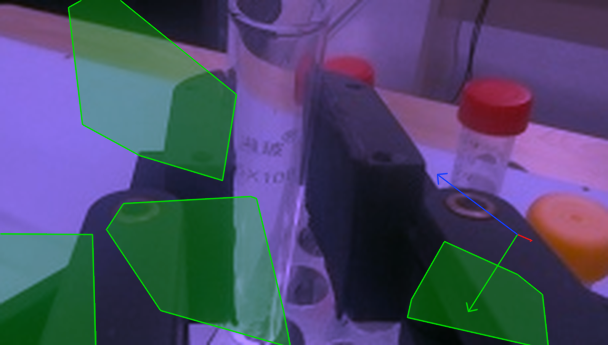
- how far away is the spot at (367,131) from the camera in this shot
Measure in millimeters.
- 86 mm
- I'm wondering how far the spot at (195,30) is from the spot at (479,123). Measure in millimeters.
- 1473 mm
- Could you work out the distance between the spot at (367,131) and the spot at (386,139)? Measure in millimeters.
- 3 mm
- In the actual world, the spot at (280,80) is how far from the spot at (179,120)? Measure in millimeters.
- 17 mm
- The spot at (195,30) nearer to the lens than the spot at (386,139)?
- no
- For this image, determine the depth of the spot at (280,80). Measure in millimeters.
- 83 mm
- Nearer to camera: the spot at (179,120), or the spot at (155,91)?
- the spot at (179,120)
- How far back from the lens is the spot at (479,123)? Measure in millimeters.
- 189 mm
